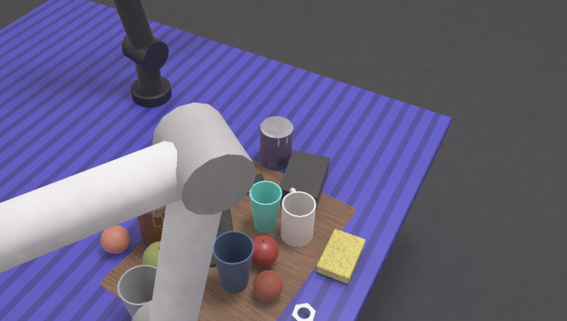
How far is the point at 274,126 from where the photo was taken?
51.72 inches

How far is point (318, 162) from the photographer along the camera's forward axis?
132.4 cm

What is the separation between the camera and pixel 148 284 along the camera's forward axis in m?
1.083

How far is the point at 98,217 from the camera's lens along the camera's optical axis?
2.092ft

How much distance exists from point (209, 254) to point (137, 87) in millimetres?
855

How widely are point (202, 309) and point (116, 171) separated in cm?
52.9

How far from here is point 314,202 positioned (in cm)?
117.8

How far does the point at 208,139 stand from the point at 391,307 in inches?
52.79

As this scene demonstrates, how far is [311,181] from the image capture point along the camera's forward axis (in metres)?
1.281

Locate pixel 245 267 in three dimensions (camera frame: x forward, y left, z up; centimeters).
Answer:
(107.3, 6.9, -19.4)

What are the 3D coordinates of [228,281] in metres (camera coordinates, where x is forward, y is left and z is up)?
(1.098, 0.101, -0.225)

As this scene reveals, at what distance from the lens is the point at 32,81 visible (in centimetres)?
158.4

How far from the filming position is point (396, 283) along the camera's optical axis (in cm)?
190.2

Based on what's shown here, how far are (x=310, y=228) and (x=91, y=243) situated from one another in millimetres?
446

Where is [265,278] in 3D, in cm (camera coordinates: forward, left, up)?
(109.0, 3.3, -21.7)

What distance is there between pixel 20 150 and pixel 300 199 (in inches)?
27.00

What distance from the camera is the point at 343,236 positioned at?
1.205 metres
